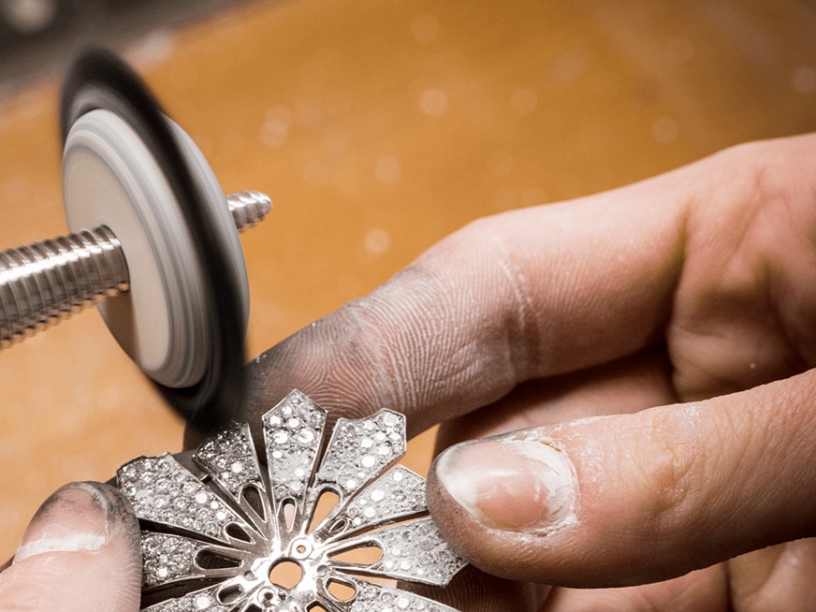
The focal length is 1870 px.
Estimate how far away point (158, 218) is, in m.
0.282
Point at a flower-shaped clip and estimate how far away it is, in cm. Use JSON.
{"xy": [294, 577], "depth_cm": 32.0}
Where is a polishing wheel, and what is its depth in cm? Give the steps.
Position in the image: (156, 238)
Edges: (92, 50), (224, 423)
Span in pixels = √((224 - 92)² + (423 - 50)²) = 396 px
True span ≈ 6.1 cm
Distance from the camera = focal length × true span / span in pixels = 1870 × 6.1 / 396 = 28.8 cm
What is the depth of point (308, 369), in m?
0.333
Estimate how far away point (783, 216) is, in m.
0.343
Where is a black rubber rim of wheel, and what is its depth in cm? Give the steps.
Position in the image: (217, 266)
Edges: (105, 50), (240, 409)
Span in pixels = √((240 - 105)² + (409 - 50)²) = 384 px
True span ≈ 5.9 cm
Distance from the camera = focal length × true span / span in pixels = 1870 × 5.9 / 384 = 28.7 cm
